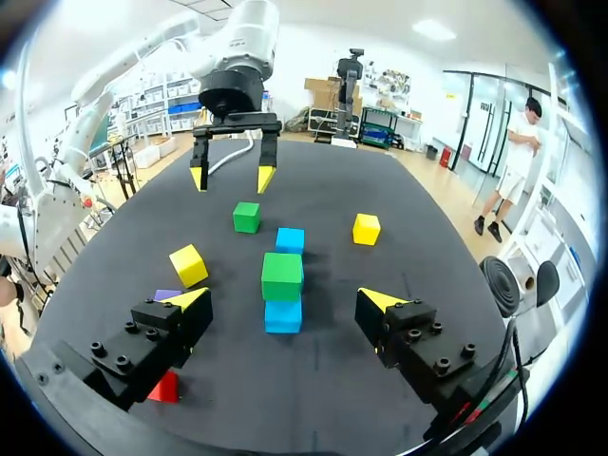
camera to point (225, 255) longer than camera to point (172, 174)?
(A) No
(B) Yes

A

Let me know the depth of point (203, 116).
(A) 529.0 cm
(B) 247.0 cm
(C) 361.4 cm
(D) 774.2 cm

C

Ranking point (351, 213) and point (260, 309) by distance from the camera, which comes out farther?
(A) point (351, 213)
(B) point (260, 309)

A

Point (225, 255) to point (203, 116), how far?
(A) 674.2 cm
(B) 446.1 cm

B

What's farther from the viewpoint: point (199, 85) or point (314, 209)?
(A) point (199, 85)
(B) point (314, 209)

A

What distance separates point (351, 213) from point (314, 209)?
(A) 29.2 cm
(B) 13.3 cm
(C) 63.8 cm
(D) 6.1 cm

D

